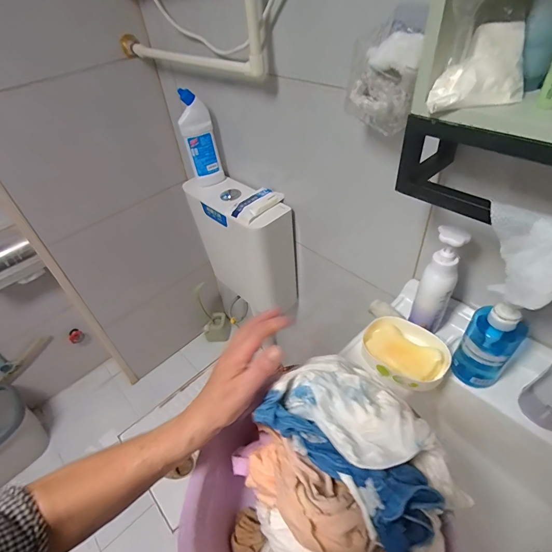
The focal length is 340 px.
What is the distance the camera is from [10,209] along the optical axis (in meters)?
1.110

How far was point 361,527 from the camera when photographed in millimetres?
314

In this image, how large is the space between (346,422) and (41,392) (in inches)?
67.60

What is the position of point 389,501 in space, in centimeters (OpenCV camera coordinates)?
(9.3, 18.5, 28.2)

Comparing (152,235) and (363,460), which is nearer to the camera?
(363,460)

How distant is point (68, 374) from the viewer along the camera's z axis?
5.237 ft

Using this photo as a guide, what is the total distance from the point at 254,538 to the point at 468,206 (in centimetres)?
46.8

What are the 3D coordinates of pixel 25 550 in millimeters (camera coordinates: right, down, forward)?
(-207, 227, 283)

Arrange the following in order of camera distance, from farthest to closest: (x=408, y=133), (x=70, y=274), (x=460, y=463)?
(x=70, y=274) > (x=460, y=463) > (x=408, y=133)

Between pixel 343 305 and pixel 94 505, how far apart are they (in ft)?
5.105

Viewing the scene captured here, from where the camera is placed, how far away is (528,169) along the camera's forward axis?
552 millimetres

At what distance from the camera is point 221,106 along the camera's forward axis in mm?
857

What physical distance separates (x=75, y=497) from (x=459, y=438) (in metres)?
0.568

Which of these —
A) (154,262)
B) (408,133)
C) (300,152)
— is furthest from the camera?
(154,262)

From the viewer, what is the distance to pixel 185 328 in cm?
169.1

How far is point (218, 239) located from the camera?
3.099 feet

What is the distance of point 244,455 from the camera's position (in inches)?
16.43

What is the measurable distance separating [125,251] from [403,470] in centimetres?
131.5

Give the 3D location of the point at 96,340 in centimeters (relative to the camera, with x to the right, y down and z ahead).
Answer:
(-84.5, 30.4, 161.1)

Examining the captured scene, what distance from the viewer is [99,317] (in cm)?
153.9

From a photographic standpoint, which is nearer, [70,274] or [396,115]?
[396,115]

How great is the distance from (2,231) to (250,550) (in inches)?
49.36

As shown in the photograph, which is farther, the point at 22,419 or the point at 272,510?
the point at 22,419
